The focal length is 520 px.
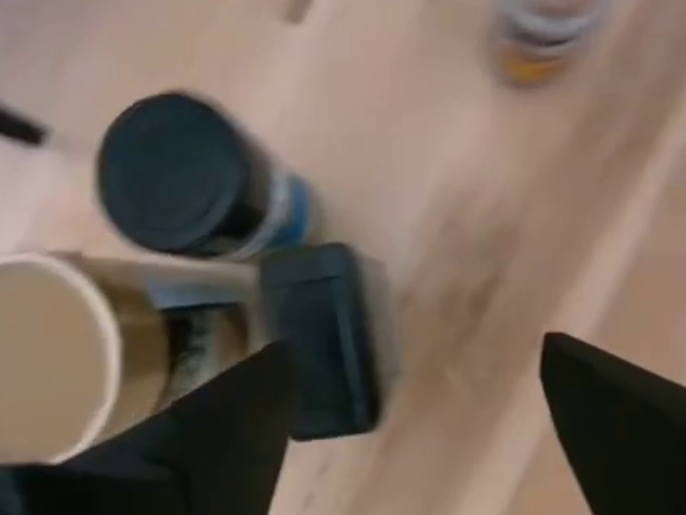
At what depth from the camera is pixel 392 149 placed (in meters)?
0.237

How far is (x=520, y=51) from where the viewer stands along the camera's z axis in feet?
0.649

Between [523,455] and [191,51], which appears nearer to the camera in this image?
[523,455]

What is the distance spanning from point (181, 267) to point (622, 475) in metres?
0.213

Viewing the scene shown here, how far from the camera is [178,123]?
0.460 feet

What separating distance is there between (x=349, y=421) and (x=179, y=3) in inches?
8.61

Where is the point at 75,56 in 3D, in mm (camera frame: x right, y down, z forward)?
(-134, -101, 267)

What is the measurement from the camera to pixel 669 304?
212 millimetres

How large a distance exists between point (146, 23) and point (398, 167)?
14.5 centimetres

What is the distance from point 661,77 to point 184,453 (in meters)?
0.242

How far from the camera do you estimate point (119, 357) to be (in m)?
0.134

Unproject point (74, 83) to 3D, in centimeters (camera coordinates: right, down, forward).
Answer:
(-13.4, -8.7, 26.7)

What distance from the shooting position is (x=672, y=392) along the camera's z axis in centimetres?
7.6

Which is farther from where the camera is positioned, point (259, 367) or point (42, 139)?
point (42, 139)

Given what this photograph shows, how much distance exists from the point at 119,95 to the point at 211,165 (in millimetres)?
155

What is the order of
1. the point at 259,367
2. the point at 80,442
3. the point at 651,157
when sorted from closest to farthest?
the point at 259,367, the point at 80,442, the point at 651,157

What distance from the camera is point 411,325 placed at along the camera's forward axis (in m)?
0.231

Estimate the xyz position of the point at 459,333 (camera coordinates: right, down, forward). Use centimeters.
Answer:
(5.2, 3.4, 22.7)

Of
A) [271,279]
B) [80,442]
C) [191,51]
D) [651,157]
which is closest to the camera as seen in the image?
[80,442]

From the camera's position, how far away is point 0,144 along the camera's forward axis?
0.893 ft

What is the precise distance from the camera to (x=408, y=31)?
0.782 feet

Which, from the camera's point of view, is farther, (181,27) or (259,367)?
(181,27)

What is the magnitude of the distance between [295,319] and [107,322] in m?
0.050
